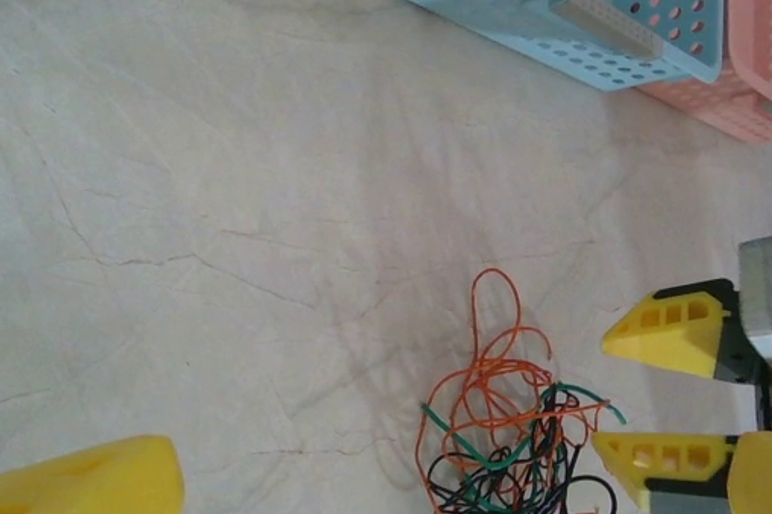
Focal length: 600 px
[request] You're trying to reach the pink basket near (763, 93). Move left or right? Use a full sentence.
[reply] In this image, the pink basket near (763, 93) sits on the gripper's right.
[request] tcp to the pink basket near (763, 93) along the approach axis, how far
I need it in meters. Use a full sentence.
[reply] The remaining forward travel before the fingers are even with the pink basket near (763, 93) is 0.337 metres.
